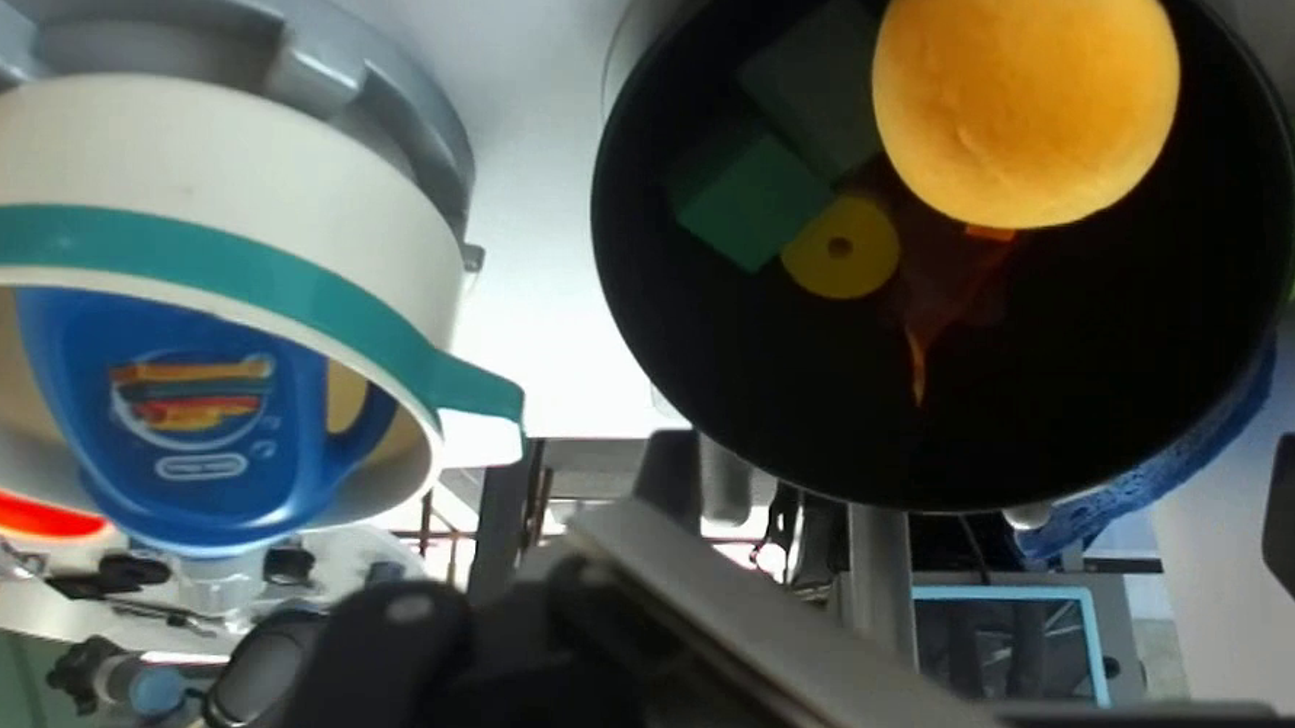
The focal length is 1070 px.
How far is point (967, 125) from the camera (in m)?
0.21
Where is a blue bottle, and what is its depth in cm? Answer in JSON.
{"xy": [185, 395], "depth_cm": 22.8}
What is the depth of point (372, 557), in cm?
173.2
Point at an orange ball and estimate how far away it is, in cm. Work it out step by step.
Pixel: (1025, 50)
Edges: (874, 63), (1175, 103)
Apparent span = sqrt((1175 - 874)^2 + (103 - 63)^2) = 304 px
Physical span ≈ 6.1 cm
Distance = focal length * physical span / apparent span = 1070 * 6.1 / 304 = 21.5 cm
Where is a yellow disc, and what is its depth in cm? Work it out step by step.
Pixel: (837, 257)
Edges: (815, 220), (879, 287)
Apparent span = sqrt((879 - 815)^2 + (287 - 220)^2) = 93 px
Physical span ≈ 2.8 cm
Distance = focal length * physical span / apparent span = 1070 * 2.8 / 93 = 32.2 cm
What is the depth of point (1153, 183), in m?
0.28
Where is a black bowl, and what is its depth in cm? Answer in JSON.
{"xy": [1070, 388], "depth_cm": 30.3}
